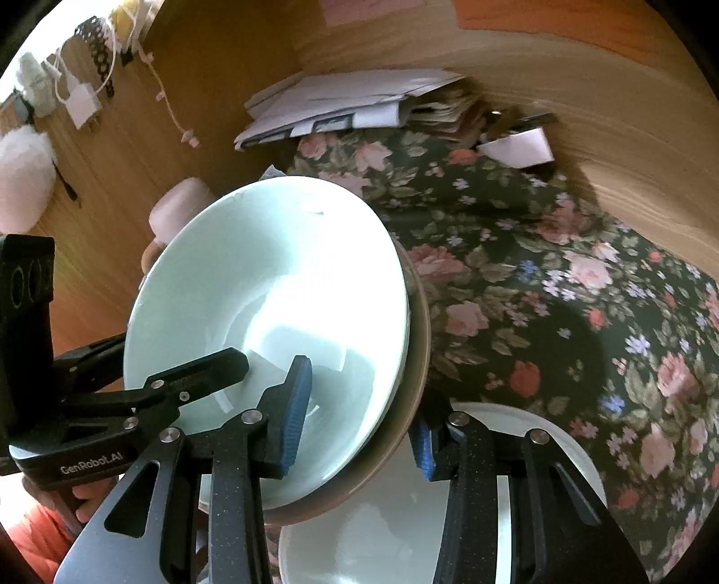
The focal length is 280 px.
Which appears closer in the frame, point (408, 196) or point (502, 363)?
point (502, 363)

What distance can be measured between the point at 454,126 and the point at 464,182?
2.11 inches

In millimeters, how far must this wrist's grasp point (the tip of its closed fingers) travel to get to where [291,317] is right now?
45

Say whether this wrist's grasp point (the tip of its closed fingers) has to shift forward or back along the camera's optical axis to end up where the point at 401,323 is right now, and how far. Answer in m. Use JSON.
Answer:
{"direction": "back", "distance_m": 0.049}

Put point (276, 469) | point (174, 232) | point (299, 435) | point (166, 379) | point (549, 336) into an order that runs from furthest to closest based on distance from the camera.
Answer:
point (174, 232) > point (549, 336) > point (166, 379) > point (299, 435) > point (276, 469)

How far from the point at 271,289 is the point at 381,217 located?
0.191m

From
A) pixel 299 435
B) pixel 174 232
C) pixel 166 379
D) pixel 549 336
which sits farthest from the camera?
pixel 174 232

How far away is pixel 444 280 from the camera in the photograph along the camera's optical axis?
0.239 m

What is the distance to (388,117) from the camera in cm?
18.6

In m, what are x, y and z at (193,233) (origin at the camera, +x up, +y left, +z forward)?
(0.037, 0.093, 0.140)

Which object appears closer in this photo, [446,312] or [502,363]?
[502,363]

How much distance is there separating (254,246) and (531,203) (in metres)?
0.236

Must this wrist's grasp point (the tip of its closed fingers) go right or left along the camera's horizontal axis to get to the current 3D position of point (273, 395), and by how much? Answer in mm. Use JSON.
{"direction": "left", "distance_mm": 28}

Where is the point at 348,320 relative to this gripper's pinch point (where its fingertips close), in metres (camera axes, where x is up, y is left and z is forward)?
(0.026, 0.003, -0.001)

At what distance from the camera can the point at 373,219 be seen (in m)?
0.101

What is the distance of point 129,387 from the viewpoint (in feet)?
0.345

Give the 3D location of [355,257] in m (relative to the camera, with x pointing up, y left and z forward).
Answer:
(0.017, -0.001, 0.121)

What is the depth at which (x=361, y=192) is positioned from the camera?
0.882ft

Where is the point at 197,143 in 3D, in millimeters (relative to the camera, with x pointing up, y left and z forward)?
(192, 193, 267)

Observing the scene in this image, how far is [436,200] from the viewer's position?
0.809ft

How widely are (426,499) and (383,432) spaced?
0.109m

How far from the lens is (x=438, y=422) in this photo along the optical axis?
0.254 feet

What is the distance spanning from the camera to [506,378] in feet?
0.561

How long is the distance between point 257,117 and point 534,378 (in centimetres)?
42.9

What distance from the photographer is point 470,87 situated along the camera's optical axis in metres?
0.228

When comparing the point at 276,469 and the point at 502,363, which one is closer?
the point at 276,469

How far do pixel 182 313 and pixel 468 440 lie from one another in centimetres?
16.0
